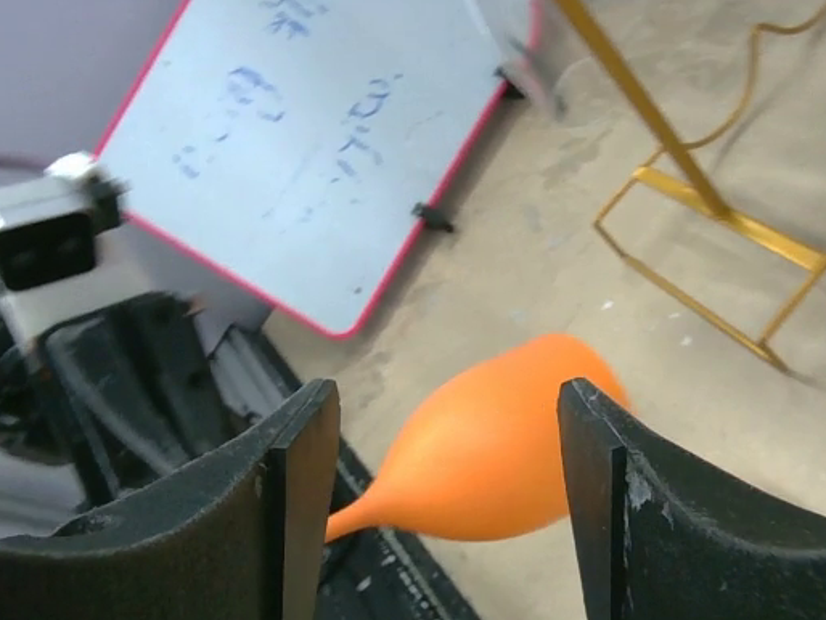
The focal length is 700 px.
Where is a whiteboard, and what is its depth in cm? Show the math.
Pixel: (302, 116)
Edges: (179, 11), (451, 172)
Apparent size = sqrt((451 - 179)**2 + (172 - 11)**2) = 316 px
True size ~ 29.2 cm
Distance from the camera = focal length * true size / apparent size = 700 * 29.2 / 316 = 64.7 cm
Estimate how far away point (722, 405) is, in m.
0.418
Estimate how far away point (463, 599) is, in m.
0.482
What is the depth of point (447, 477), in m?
0.274
